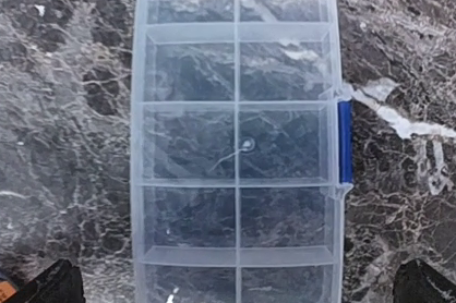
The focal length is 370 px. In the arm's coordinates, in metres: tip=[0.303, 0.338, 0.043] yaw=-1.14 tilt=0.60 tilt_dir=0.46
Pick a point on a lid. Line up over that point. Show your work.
Lid: pixel (239, 192)
Going straight down, the gripper lands at: (241, 257)
Offset right in the image ≈ 0.000 m
Offset up in the image ≈ 0.023 m
Image right, in the arm's axes = (cos(yaw), sin(yaw)) = (cos(-1.14), sin(-1.14)) = (0.418, -0.909)
Image up, in the arm's axes = (-sin(yaw), cos(yaw)) = (0.909, 0.418)
Move = offset right × image right + offset up × image up = 0.000 × (0.418, -0.909) + 0.023 × (0.909, 0.418) = (0.021, 0.010) m
Target = tip + move = (0.303, 0.338) + (0.021, 0.010) = (0.324, 0.348) m
Length of the move = √(0.021² + 0.010²) = 0.023 m
Lined up before moving (within 0.02 m)? 0.023 ≥ 0.02, so no
